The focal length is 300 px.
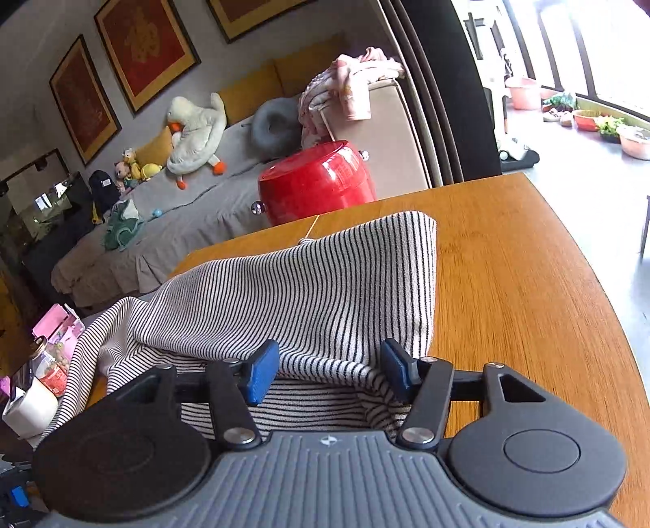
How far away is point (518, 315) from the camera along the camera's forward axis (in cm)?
15.6

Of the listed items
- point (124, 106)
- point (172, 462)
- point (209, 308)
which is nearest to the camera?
point (172, 462)

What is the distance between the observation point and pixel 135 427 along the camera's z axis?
5.3 centimetres

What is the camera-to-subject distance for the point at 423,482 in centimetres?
4.3

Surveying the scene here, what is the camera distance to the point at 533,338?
0.14 m

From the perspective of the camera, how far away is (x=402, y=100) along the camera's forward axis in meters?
0.73

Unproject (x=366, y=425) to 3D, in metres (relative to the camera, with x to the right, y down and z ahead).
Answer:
(0.017, 0.068, 0.125)

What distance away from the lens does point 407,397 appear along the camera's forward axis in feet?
0.30

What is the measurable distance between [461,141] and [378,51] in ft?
1.93

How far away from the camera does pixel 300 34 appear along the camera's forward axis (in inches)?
49.62

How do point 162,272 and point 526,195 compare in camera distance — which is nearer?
point 526,195

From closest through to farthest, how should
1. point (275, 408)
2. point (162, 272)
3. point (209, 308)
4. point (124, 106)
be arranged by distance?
point (275, 408) → point (209, 308) → point (162, 272) → point (124, 106)

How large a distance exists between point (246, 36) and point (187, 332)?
180.4 centimetres

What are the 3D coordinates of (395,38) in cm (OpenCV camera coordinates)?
(21.8, -76.8, 74.4)

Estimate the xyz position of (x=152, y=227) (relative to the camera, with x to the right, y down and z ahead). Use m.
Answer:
(-1.000, -0.273, 1.507)

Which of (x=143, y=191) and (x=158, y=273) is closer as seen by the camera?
(x=158, y=273)

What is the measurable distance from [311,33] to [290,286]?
1682 mm

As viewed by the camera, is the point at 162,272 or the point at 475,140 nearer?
the point at 475,140

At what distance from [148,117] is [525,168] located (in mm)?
2487

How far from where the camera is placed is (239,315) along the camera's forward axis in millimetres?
227

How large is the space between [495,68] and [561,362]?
1747mm

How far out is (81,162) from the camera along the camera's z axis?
197.4 centimetres

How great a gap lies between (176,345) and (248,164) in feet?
4.79
